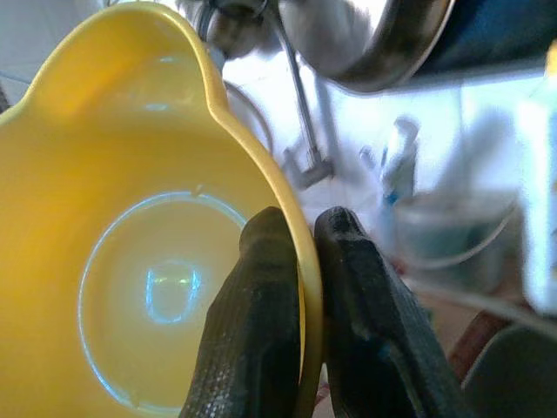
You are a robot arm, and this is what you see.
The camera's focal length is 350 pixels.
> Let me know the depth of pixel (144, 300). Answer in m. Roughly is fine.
0.14
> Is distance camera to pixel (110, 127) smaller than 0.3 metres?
Yep
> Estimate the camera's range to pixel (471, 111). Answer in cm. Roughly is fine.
39
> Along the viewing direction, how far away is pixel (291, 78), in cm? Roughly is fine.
56
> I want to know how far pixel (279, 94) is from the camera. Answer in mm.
604
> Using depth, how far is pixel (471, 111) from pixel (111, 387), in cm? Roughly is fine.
41
